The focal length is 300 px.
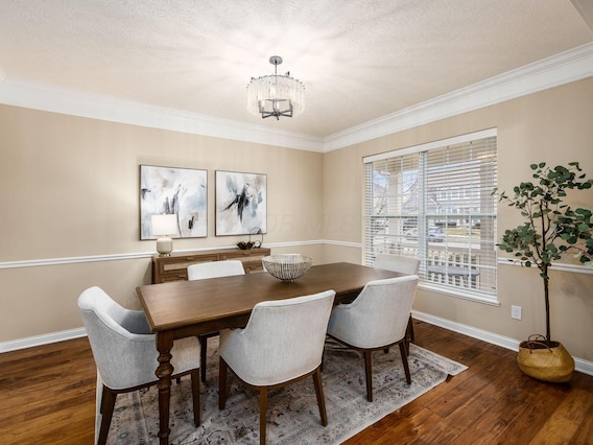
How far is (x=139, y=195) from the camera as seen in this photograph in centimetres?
351

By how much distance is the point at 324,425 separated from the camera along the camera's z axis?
186 centimetres

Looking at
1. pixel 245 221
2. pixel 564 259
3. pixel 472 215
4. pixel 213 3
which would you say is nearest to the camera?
pixel 213 3

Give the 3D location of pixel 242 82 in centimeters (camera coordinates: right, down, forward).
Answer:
(-54, -139, 294)

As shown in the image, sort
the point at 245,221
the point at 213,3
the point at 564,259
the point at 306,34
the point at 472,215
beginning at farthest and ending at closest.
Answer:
the point at 245,221, the point at 472,215, the point at 564,259, the point at 306,34, the point at 213,3

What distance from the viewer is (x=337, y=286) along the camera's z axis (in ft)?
7.56

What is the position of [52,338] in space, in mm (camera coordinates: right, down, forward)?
(-2566, 1224, 3057)

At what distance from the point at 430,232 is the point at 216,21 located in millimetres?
3175

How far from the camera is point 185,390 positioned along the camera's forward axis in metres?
2.23

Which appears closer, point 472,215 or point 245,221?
point 472,215

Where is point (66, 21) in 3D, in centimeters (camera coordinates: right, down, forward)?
(-158, -138, 200)

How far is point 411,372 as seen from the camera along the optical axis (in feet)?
8.32

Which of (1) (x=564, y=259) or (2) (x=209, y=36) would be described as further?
(1) (x=564, y=259)

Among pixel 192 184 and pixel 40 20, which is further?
pixel 192 184

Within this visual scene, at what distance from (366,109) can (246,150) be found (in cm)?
176

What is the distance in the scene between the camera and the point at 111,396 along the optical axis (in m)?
1.60

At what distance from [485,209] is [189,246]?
3.50 meters

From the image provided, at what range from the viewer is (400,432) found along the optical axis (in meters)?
1.83

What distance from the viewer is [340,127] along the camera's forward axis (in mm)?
4553

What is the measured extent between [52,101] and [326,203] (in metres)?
3.84

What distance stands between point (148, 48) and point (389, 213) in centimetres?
337

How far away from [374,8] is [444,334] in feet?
10.4

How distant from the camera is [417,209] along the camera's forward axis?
12.7 feet
